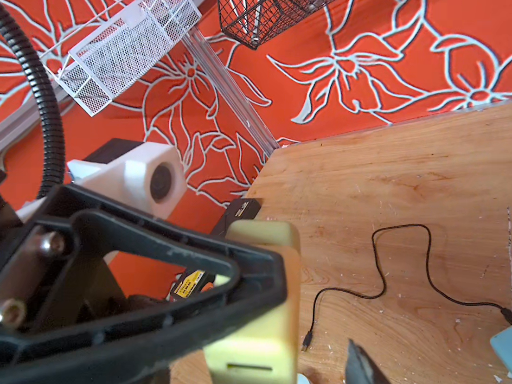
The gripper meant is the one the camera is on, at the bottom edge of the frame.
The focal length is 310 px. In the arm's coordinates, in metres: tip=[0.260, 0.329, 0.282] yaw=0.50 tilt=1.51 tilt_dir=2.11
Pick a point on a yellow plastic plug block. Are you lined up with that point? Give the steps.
Yellow plastic plug block: at (261, 342)
Going straight down, the gripper lands at: (261, 364)
Error right in the image ≈ 0.002 m
Error up in the image ≈ 0.004 m
Image right, in the arm's axes = (cos(yaw), sin(yaw)) = (cos(0.50), sin(0.50)) = (0.878, 0.479)
Image up, in the arm's axes = (-sin(yaw), cos(yaw)) = (-0.479, 0.878)
Move = error right × image right + error up × image up = 0.002 × (0.878, 0.479) + 0.004 × (-0.479, 0.878) = (0.000, 0.004) m
New position = tip + move = (0.260, 0.329) + (0.000, 0.004) = (0.260, 0.333) m
Length of the move = √(0.000² + 0.004²) = 0.004 m
Lined up (within 0.02 m)? 0.004 < 0.02, so yes
